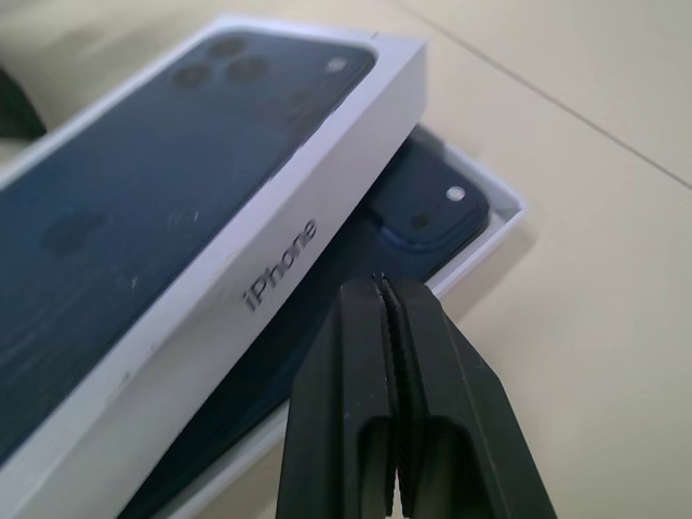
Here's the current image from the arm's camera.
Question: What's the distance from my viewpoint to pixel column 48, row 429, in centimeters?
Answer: 8.1 cm

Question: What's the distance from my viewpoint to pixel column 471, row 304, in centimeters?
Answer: 16.0 cm

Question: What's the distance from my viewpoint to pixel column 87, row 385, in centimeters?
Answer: 8.4 cm

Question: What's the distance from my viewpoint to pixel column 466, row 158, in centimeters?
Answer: 17.5 cm

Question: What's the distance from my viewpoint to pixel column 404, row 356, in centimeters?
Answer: 6.7 cm

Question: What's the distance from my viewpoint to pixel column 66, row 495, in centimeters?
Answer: 8.1 cm

